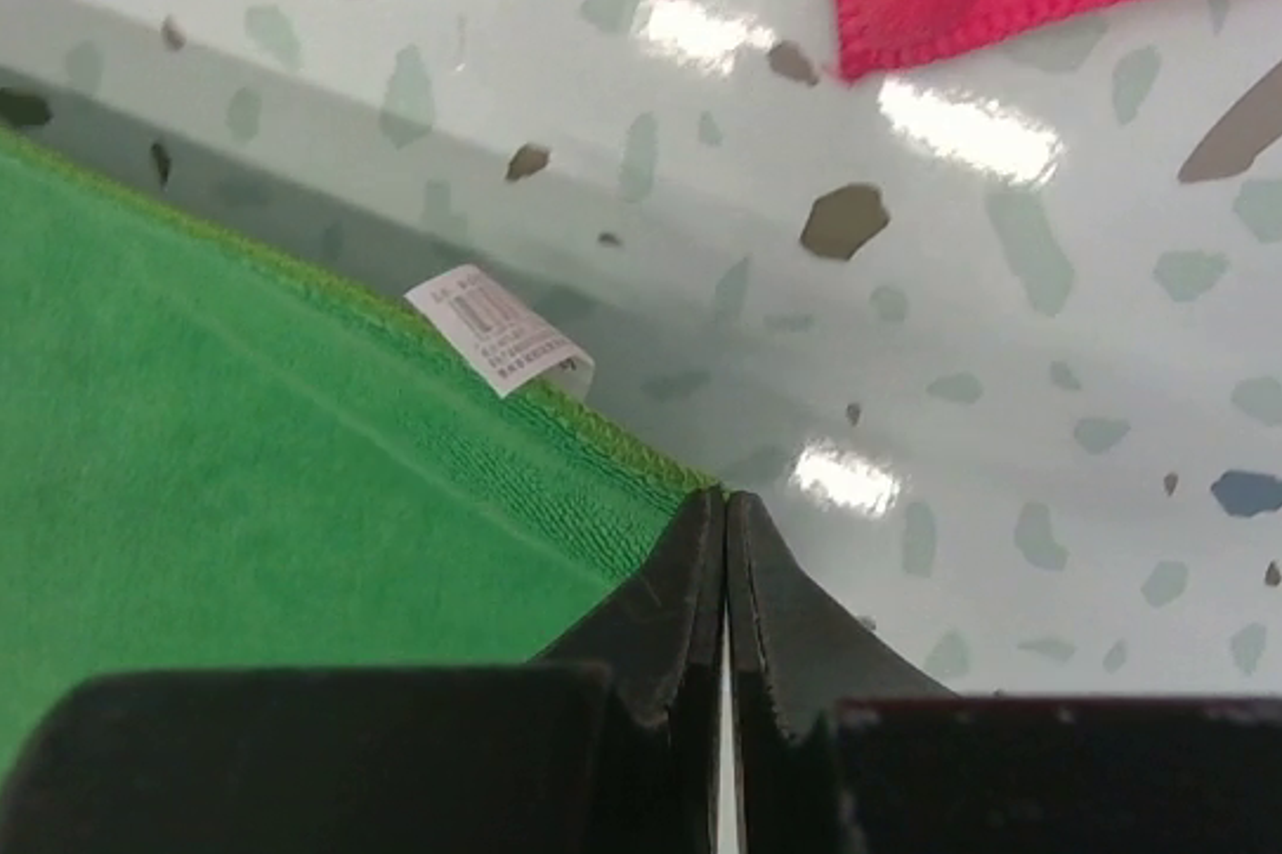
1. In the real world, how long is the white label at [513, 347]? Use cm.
3.4 cm
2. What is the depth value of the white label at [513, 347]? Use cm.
16.9 cm
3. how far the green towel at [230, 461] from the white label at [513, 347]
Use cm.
8.5 cm
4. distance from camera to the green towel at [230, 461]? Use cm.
20.6 cm
